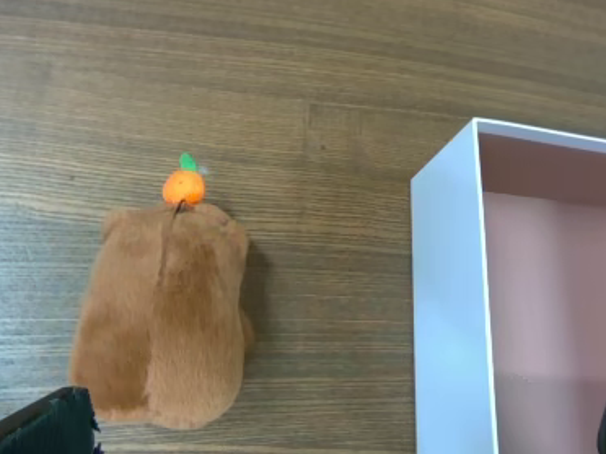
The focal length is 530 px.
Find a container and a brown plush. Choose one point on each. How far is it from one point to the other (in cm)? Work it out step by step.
Container: pixel (593, 282), depth: about 38.4 cm
Brown plush: pixel (162, 342), depth: about 21.5 cm
Difference across the image: about 25.4 cm
Depth difference = 38.4 - 21.5 = 16.9 cm
Total distance = sqrt(difference across the image^2 + depth difference^2) = sqrt(25.4^2 + 16.9^2) = 30.5 cm
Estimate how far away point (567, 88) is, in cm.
43.7
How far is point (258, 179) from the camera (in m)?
0.340
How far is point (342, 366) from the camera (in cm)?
31.9
